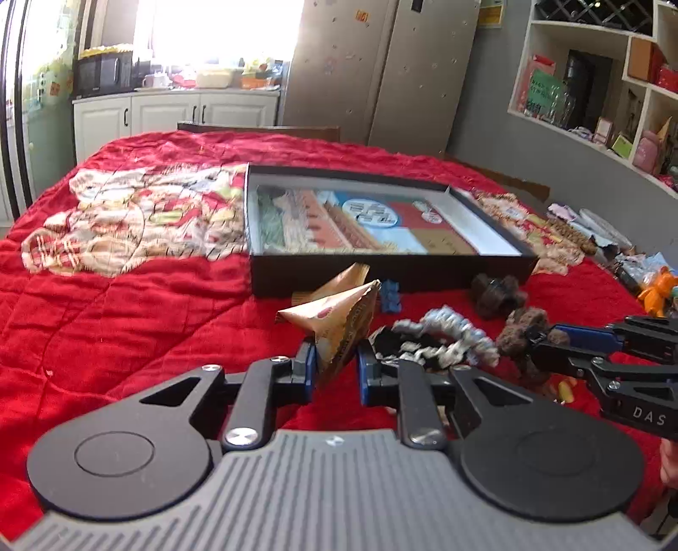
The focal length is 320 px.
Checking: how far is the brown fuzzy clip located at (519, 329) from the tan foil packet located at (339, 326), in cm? around 14.9cm
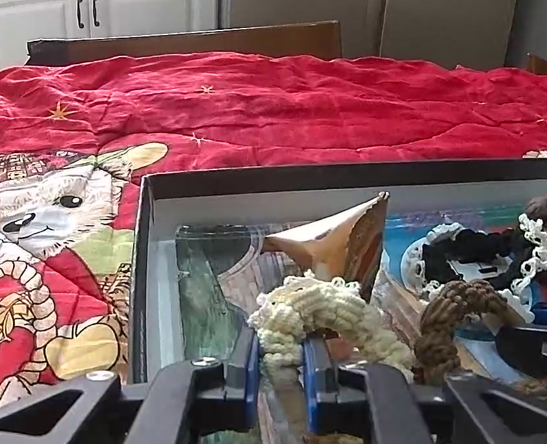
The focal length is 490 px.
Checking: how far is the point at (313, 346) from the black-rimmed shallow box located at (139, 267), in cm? around 8.9cm
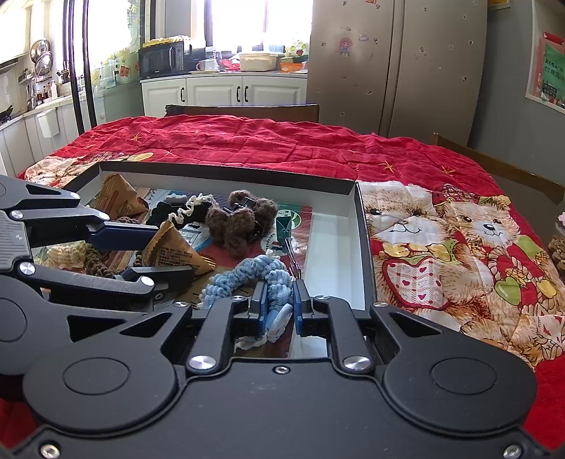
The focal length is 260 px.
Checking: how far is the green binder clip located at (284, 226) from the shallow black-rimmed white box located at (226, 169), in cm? around 10.4cm
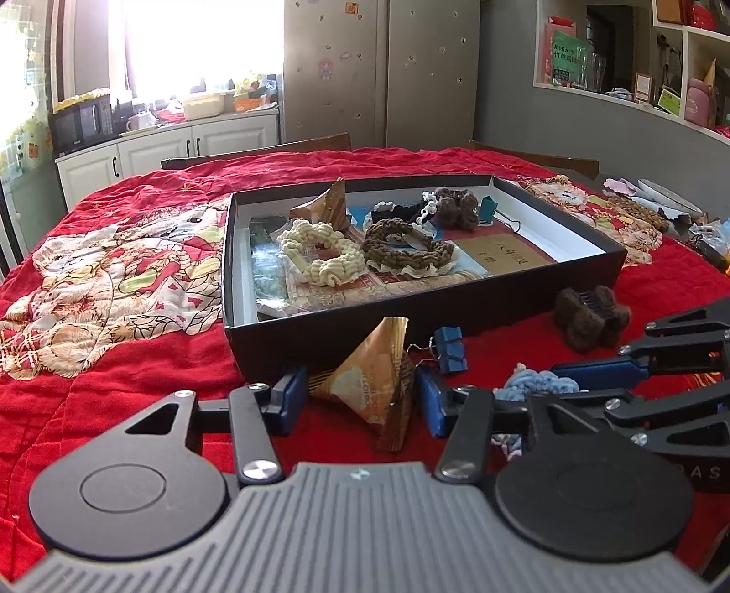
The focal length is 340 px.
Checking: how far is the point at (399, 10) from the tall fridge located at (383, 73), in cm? around 32.9cm
